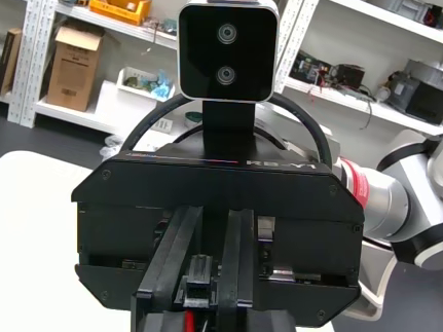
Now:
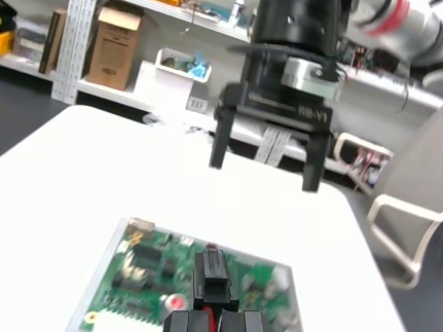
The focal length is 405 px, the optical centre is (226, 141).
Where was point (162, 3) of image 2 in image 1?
[123, 23]
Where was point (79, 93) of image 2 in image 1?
[37, 115]
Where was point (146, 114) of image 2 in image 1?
[108, 136]
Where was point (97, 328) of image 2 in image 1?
out of view
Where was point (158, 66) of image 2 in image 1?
[120, 86]
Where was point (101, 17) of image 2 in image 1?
[59, 37]
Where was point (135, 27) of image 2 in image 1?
[94, 47]
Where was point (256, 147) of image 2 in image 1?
hidden
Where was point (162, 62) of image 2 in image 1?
[124, 82]
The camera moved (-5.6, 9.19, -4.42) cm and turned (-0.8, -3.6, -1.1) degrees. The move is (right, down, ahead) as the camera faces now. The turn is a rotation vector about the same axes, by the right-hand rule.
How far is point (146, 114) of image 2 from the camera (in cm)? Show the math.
Match in image 1: (108, 136)
Lens distortion: small
With the camera's turn undone = (108, 136) rotated by (0.8, 3.6, 1.1) degrees = (135, 128)
Disparity in y = 128 - 114 = 14 px
Pixels from centre = 128 - 141 = -13 px
Depth = (focal length * move down - pixels from centre * move ahead) / disparity = (405 * 9.19 - (-13) * (-4.42)) / 14 = (3721.95 - 57.46) / 14 = 3664.49 / 14 = 261.7 cm
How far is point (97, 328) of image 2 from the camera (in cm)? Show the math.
Match in image 1: out of view, so can't triangulate
Estimated depth ~ 29.4 cm
